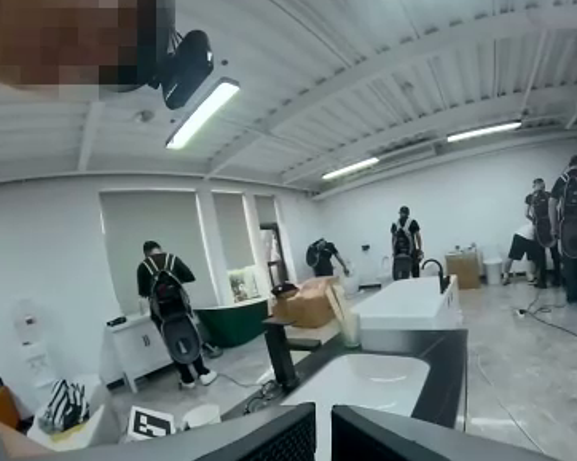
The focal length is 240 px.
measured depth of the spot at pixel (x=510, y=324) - 174 cm
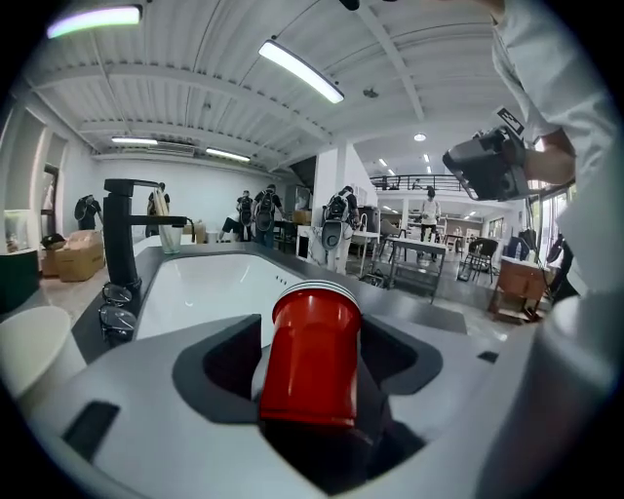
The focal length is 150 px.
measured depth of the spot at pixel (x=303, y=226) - 282 cm
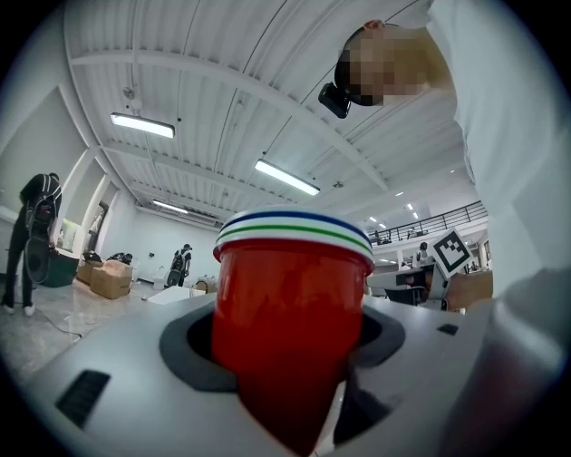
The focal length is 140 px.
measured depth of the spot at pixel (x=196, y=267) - 406 cm
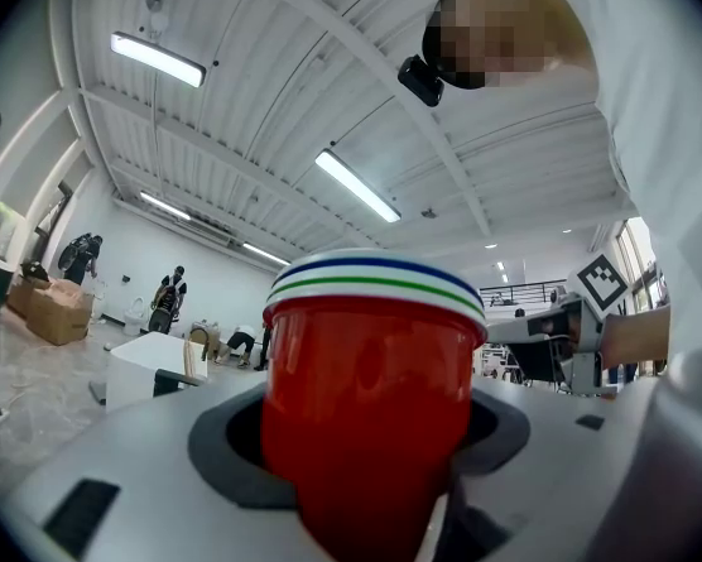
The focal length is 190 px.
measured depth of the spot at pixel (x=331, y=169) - 169 cm
